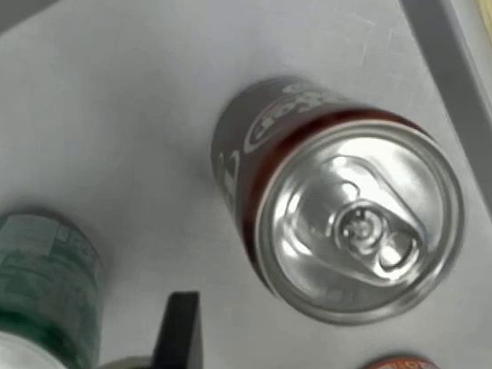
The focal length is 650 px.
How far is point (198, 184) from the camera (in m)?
0.256
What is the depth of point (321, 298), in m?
0.163
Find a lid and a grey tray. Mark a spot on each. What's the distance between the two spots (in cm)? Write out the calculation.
Lid: at (361, 209), depth ≈ 15.7 cm
Grey tray: at (63, 121), depth ≈ 24.1 cm
Difference across the image ≈ 10.3 cm
Depth difference = 24.1 - 15.7 = 8.4 cm
Straight-line distance = sqrt(difference across the image^2 + depth difference^2) = sqrt(10.3^2 + 8.4^2) = 13.3 cm
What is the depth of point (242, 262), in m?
0.269
